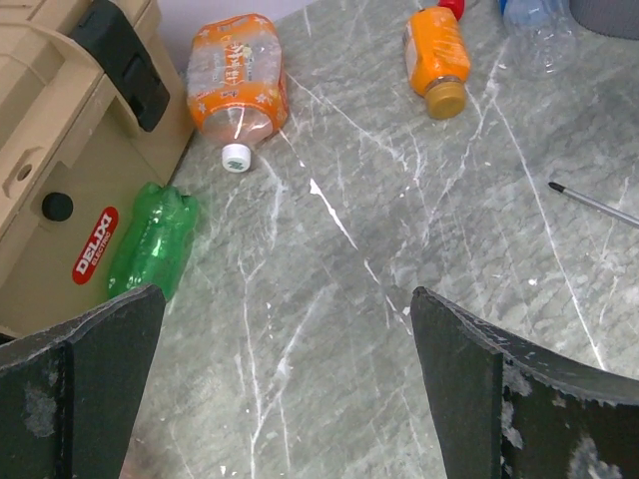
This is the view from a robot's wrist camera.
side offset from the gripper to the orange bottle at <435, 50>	5.6 in to the right.
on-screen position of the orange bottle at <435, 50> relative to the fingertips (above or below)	Above.
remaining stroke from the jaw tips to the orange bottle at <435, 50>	14.3 in.
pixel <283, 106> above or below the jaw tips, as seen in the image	Above.
